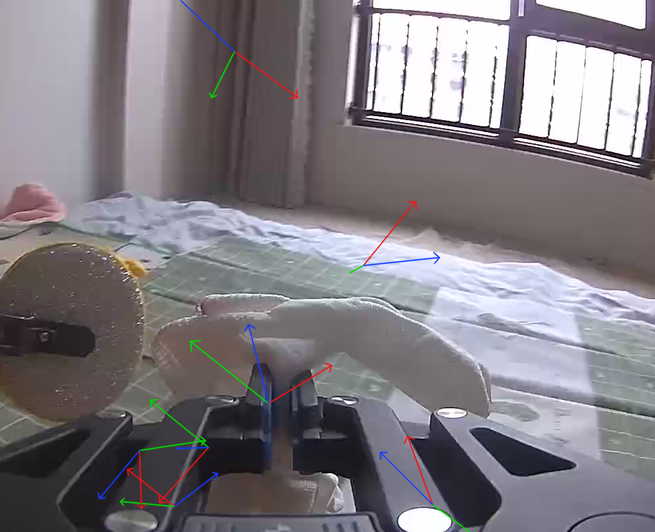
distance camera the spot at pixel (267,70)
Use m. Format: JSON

{"answer_m": 2.03}

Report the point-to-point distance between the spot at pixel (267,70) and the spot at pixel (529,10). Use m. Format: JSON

{"answer_m": 1.17}

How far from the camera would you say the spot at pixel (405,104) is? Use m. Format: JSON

{"answer_m": 2.08}

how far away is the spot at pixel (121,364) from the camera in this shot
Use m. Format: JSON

{"answer_m": 0.26}

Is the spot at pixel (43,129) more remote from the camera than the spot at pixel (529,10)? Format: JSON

{"answer": false}

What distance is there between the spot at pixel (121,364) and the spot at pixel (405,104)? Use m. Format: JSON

{"answer_m": 2.02}

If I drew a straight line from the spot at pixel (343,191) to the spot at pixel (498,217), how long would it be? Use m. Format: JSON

{"answer_m": 0.69}

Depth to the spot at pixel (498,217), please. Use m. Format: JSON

{"answer_m": 2.01}

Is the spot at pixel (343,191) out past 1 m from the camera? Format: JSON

{"answer": true}

